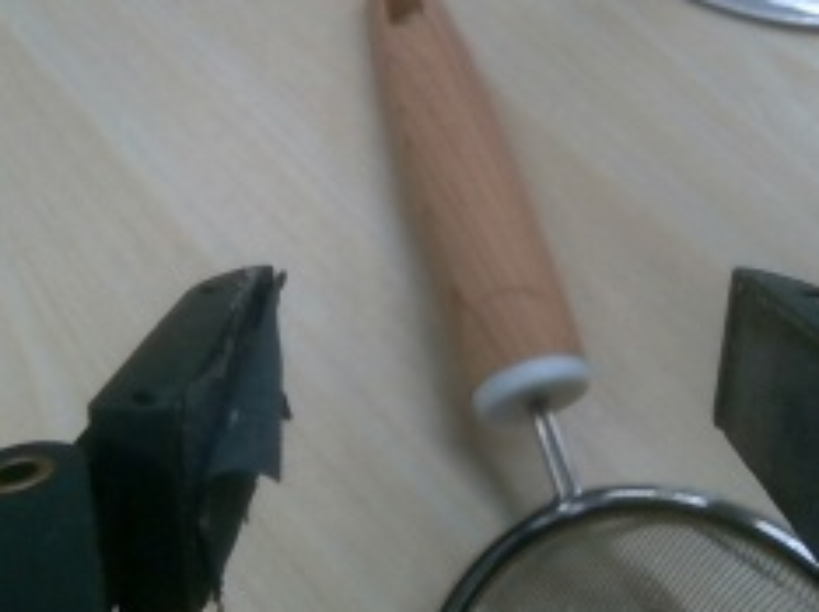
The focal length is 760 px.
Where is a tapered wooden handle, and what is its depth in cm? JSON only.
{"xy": [484, 246], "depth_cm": 13.9}
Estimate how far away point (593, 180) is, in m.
0.177
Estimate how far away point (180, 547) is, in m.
0.066
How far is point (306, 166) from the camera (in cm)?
17.5
